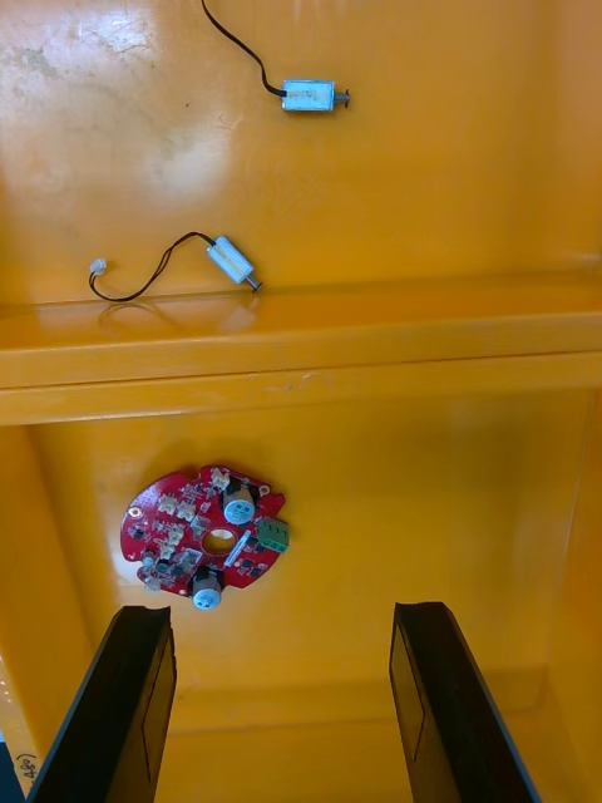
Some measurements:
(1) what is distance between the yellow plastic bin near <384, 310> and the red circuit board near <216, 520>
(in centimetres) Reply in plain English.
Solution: ~14.8 cm
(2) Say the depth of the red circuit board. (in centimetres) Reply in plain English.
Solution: Close to 26.9 cm.
